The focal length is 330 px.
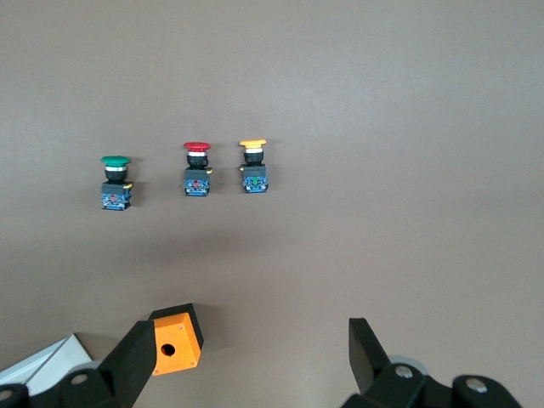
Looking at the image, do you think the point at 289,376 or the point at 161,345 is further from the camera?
the point at 289,376

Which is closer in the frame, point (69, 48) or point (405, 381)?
point (405, 381)

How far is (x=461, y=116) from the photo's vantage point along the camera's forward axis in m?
0.497

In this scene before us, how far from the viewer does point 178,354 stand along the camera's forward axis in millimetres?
499

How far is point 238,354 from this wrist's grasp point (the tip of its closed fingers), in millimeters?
460

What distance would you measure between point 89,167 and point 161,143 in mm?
117

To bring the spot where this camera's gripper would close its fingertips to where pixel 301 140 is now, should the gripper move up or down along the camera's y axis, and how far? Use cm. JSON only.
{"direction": "up", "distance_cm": 15.8}

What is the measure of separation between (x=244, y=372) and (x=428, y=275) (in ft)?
1.188

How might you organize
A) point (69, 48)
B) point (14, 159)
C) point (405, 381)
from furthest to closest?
point (14, 159) > point (69, 48) > point (405, 381)

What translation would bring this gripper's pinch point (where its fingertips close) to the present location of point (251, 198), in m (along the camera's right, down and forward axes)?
(-0.025, -0.071, 0.353)

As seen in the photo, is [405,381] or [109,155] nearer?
[405,381]

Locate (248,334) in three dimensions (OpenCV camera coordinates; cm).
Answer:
(-4.4, 22.3, 56.6)

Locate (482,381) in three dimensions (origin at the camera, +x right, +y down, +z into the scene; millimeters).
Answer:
(61, 51, 95)

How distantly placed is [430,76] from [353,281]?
34.1 cm

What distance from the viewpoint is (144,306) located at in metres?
0.550

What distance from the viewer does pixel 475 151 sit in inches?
20.05

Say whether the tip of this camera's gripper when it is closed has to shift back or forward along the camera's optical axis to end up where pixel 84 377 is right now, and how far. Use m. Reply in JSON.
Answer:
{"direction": "back", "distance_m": 0.059}

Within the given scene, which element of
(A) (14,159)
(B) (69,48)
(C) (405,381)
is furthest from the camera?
(A) (14,159)

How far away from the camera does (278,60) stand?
47.4 centimetres

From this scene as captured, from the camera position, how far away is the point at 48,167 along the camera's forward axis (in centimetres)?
49.9

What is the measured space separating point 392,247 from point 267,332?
0.840 feet

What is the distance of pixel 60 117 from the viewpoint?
0.484m

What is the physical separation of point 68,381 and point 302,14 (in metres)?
0.496

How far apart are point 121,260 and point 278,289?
261 mm

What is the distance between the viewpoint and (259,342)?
22.41 inches

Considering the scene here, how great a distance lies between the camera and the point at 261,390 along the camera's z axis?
23.23 inches

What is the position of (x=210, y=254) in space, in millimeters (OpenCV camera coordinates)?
(-103, 80, 534)
